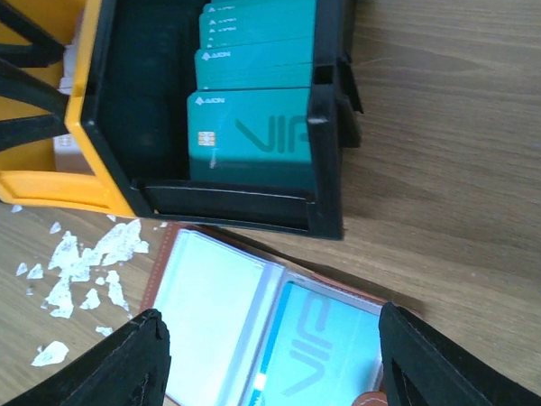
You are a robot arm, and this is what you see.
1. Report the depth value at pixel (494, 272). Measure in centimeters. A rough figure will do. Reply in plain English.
Pixel (494, 272) sits 16 cm from the camera.
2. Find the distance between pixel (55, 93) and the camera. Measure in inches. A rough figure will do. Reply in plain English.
The range from the camera to pixel (55, 93) is 7 in.
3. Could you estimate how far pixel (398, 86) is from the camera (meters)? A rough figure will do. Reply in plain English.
The estimated depth of pixel (398, 86) from the camera is 0.19 m.
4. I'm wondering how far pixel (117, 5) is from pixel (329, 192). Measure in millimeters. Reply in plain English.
The vector from pixel (329, 192) to pixel (117, 5) has a length of 136 mm.
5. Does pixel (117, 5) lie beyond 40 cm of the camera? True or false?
False.
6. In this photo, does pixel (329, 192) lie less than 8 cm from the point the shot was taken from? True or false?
False.
